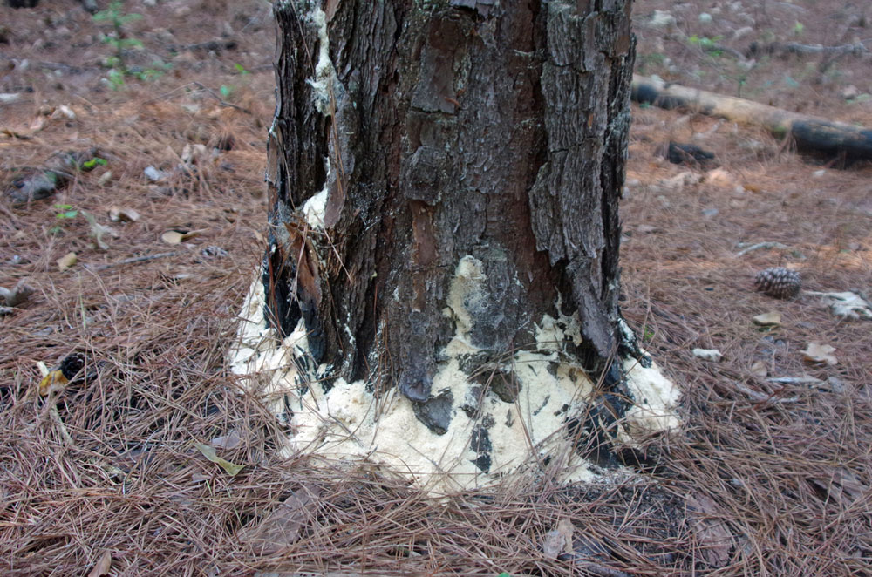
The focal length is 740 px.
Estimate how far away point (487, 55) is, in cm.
63.9
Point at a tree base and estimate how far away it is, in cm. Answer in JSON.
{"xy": [460, 403], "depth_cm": 73.5}
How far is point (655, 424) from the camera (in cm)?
77.0
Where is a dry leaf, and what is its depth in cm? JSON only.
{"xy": [282, 524], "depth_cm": 67.2}
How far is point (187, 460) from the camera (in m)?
0.73
